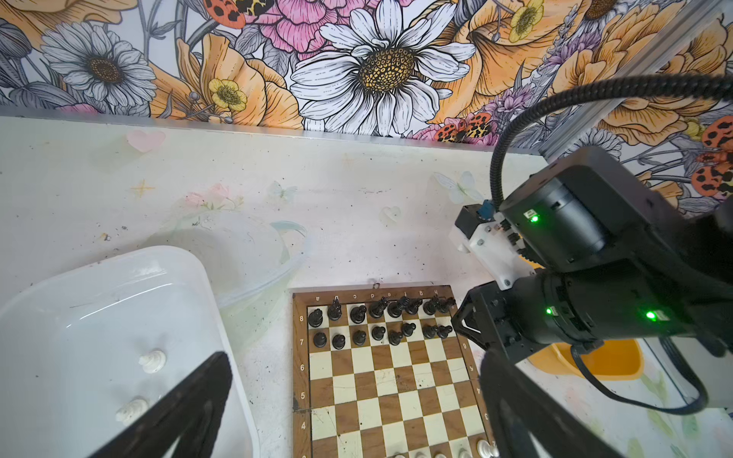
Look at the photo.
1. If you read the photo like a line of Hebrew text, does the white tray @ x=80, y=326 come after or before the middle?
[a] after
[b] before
[a] after
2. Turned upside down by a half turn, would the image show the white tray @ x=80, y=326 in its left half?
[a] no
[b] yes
[a] no
